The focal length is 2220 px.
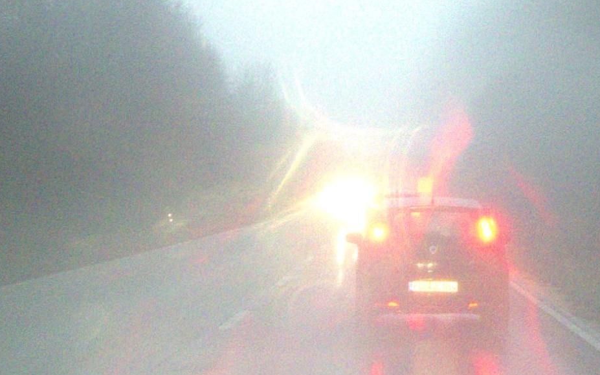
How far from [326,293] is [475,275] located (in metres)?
1.56

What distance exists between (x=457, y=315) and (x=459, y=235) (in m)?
0.82

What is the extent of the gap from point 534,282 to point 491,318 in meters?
0.59

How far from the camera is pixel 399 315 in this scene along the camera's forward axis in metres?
22.9

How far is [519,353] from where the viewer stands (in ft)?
74.9

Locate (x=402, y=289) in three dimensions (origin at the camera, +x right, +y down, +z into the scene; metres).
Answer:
(1.06, 1.05, 22.90)

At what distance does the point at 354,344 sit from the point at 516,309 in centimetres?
170

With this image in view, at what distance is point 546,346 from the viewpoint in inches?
890

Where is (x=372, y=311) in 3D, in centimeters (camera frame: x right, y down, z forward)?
(76, 128, 2307)

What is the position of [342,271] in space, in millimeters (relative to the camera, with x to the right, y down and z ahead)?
(432, 864, 22896)

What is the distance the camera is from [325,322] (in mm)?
22897

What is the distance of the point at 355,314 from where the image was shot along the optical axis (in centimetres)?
2285

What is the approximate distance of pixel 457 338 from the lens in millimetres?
22849

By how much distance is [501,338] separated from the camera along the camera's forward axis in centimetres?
2289

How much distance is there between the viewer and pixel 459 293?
2283cm

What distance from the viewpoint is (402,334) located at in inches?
897

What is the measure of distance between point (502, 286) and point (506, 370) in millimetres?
898

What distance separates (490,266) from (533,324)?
0.74 meters
